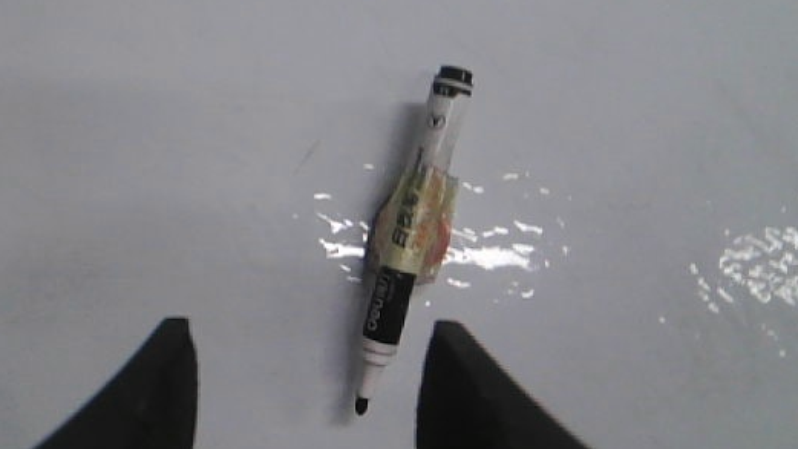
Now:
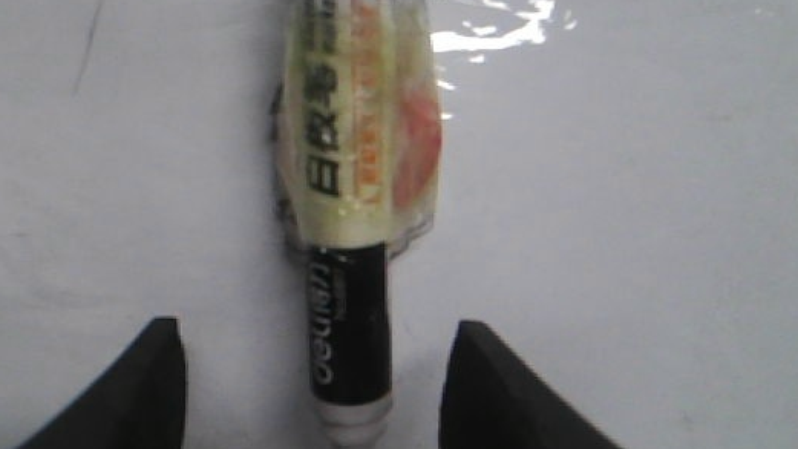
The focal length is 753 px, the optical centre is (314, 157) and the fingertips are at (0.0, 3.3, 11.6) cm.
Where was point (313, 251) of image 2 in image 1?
[385, 268]
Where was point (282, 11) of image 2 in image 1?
[394, 170]
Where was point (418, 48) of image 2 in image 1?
[450, 201]
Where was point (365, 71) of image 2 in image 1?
[430, 201]
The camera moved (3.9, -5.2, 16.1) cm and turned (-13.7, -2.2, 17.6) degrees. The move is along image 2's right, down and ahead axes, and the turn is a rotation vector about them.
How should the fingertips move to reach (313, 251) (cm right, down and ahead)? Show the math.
Match in image 1: (385, 268)
Lens distortion: small
Without the rotation = (385, 268) rotated by (13.7, 2.2, -17.6) degrees = (417, 59)
Parallax in y = 59 - 251 = -192 px
Pixels from centre = 59 - 157 = -98 px
Depth = (focal length * move down - pixels from centre * move ahead) / parallax = (753 * (-5.2) - (-98) * 16.1) / (-192) = (-3915.6 - (-1577.8)) / (-192) = -2337.8 / (-192) = 12.2 cm
Right of the camera = (x - centre x) * depth / focal length = (313 - 314) * 12.2 / 753 = 0.0 cm
Down from the camera = (y - centre y) * depth / focal length = (251 - 157) * 12.2 / 753 = 1.5 cm
From the fingertips = (right, down, depth) - fingertips = (0.0, 1.5, 12.2) - (0.0, 3.3, 11.6) = (0.0, -1.8, 0.6) cm
Between the fingers? maybe
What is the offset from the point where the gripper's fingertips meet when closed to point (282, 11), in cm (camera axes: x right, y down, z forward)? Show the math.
Match in image 1: (394, 170)
Lens distortion: small
Without the rotation = (394, 170) rotated by (13.7, 2.2, -17.6) degrees = (398, -41)
Parallax in x = 398 - 282 = 116 px
Pixels from centre = 398 - 314 = 84 px
Depth = (focal length * move right - pixels from centre * move ahead) / parallax = (753 * 3.9 - 84 * 16.1) / 116 = (2936.7 - 1352.4) / 116 = 1584.3 / 116 = 13.7 cm
Right of the camera = (x - centre x) * depth / focal length = (282 - 314) * 13.7 / 753 = -0.6 cm
Down from the camera = (y - centre y) * depth / focal length = (11 - 157) * 13.7 / 753 = -2.7 cm
From the fingertips = (right, down, depth) - fingertips = (-0.6, -2.7, 13.7) - (0.0, 3.3, 11.6) = (-0.6, -6.0, 2.1) cm
Between the fingers? no
